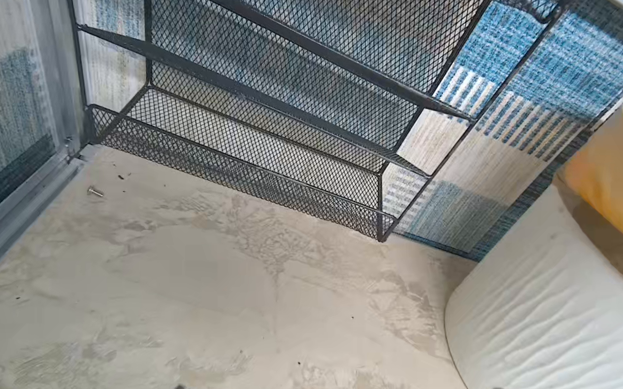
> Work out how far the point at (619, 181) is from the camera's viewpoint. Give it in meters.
0.246 m
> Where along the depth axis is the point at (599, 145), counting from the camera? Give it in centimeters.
28.4 cm
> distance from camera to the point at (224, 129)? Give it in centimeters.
46.8 cm
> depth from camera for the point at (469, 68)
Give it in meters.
0.397 m
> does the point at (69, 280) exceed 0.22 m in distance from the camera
yes
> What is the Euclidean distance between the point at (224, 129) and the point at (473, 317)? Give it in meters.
0.394 m
